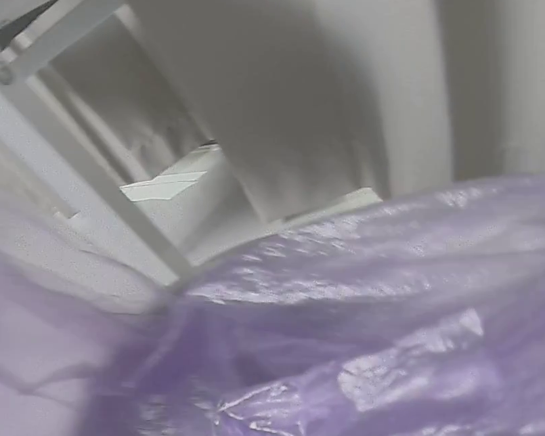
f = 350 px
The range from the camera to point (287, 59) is 0.36 metres.
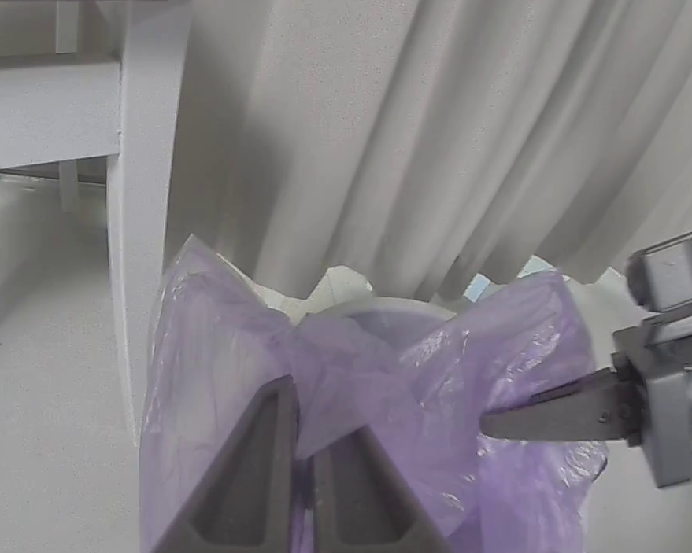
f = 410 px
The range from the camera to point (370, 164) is 0.50 metres.
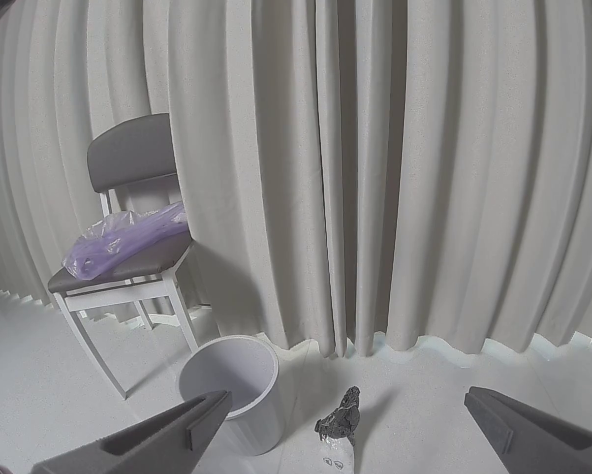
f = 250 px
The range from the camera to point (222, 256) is 0.78 metres.
